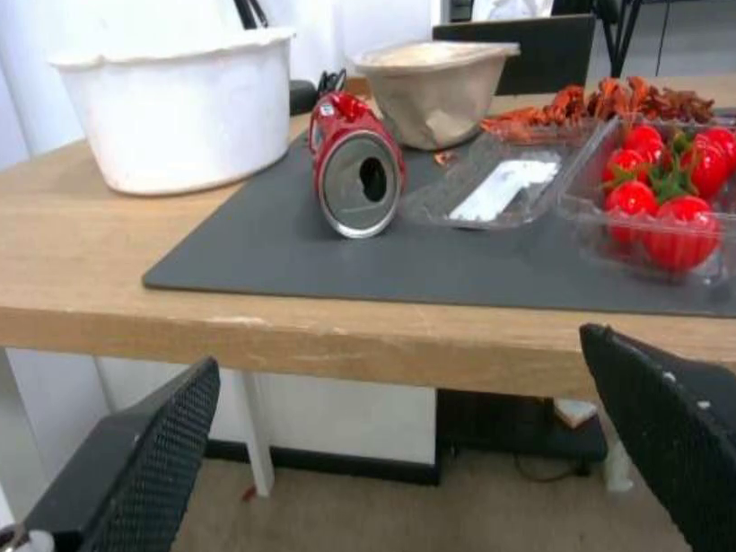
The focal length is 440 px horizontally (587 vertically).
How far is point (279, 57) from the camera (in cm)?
40.3
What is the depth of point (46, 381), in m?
1.053
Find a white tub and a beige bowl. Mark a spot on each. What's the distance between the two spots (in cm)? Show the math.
White tub: at (181, 106), depth ≈ 36.1 cm
Beige bowl: at (437, 85), depth ≈ 39.5 cm
Offset across the image ≈ 22.0 cm
Depth offset = 39.5 - 36.1 = 3.4 cm
Straight-line distance = √(offset across the image² + depth offset²) = √(22.0² + 3.4²) = 22.3 cm
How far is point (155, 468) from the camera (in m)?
0.087
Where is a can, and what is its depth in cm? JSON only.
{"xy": [356, 169], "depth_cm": 27.9}
